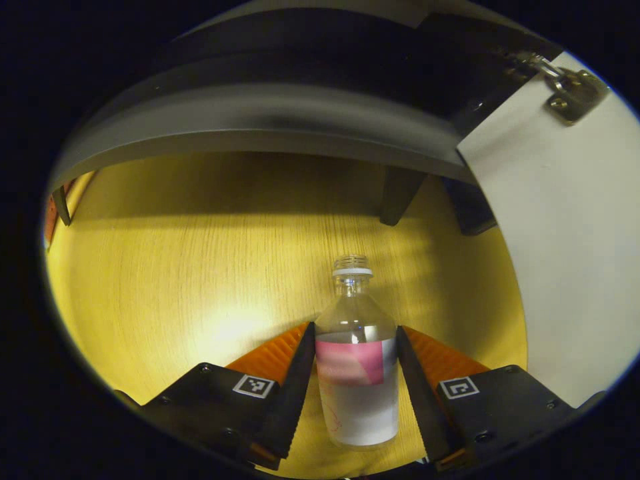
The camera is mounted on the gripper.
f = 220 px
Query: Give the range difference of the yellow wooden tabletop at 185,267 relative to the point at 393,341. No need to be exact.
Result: 51 mm
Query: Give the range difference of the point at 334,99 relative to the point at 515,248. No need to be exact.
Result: 25 mm
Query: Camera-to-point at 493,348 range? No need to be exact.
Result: 176 mm
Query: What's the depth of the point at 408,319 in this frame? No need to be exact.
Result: 182 mm
